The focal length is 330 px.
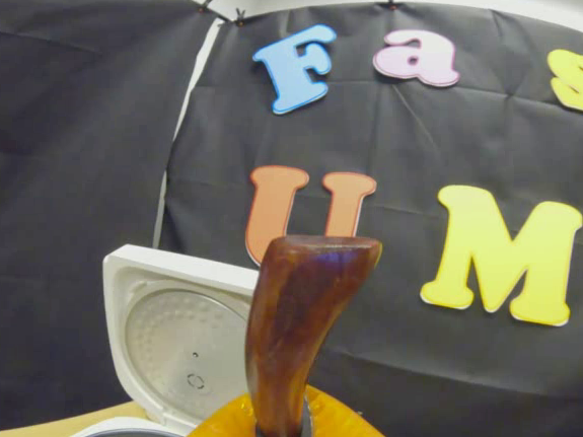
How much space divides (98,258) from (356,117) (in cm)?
84.7

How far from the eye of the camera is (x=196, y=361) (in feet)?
0.98

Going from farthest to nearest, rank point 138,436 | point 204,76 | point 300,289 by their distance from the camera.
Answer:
1. point 204,76
2. point 138,436
3. point 300,289

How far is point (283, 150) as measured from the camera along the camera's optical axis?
2.646 feet

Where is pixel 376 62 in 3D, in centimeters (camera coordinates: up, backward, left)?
(49.0, -76.9, -23.0)

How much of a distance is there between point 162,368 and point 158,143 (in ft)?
2.67

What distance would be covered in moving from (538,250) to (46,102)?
1288 mm

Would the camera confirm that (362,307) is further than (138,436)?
Yes

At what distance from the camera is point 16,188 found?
61.6 cm

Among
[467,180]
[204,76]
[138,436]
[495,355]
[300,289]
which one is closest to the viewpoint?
[300,289]

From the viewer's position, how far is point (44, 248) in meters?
0.69

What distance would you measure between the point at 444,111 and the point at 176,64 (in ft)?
2.72

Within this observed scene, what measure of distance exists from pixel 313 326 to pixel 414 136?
2.454 ft

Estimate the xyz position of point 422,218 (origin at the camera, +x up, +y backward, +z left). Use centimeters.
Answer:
(0.7, -67.9, -28.9)

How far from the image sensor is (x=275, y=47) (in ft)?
2.83

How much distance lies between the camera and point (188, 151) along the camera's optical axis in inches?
34.96

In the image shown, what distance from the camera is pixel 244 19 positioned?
0.92m

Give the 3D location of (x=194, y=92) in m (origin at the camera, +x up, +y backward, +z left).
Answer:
(0.459, -0.922, 0.298)

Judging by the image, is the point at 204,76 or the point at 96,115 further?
the point at 204,76

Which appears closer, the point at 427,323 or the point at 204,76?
the point at 427,323

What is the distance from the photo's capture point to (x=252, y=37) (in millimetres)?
894

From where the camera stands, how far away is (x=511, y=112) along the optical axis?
62.9 cm

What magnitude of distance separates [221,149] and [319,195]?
0.31m
